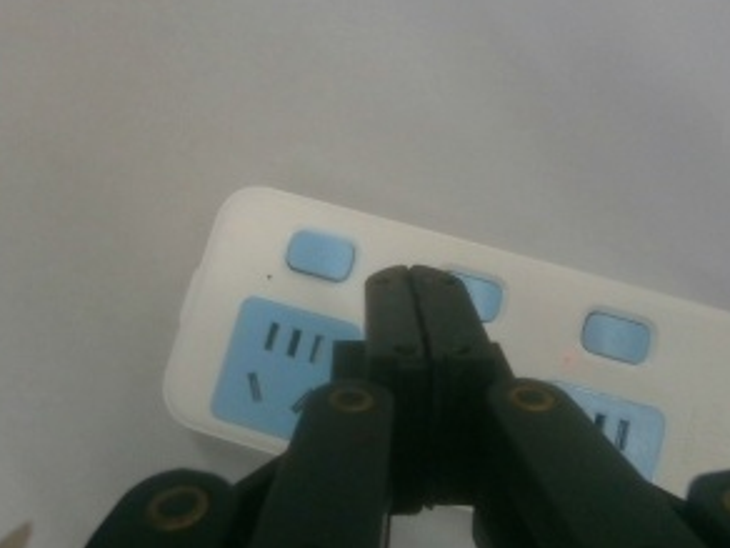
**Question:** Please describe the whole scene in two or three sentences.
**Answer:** A white power strip with blue socket panels and a row of blue buttons lies at an angle on a plain, pale grey surface, and it extends beyond the right edge of the view. A dark gripper with its tips together reaches in from the bottom and hides part of the strip. A small part of a tan object is visible in the lower left corner.

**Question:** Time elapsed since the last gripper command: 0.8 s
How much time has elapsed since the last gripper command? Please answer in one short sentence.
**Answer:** The elapsed time is 0.8 s.

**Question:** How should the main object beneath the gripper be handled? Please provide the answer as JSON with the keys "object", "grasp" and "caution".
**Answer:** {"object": "power strip", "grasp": "Hold it by its outer casing, across its narrower side if the jaws can open far enough.", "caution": "Keep the gripper tips out of the socket slots and avoid pressing the buttons."}

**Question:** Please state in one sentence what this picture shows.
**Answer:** The picture shows a dark gripper positioned over a white power strip with blue sockets and blue buttons, lying on a pale surface.

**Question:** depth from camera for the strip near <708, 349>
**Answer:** roughly 147 millimeters

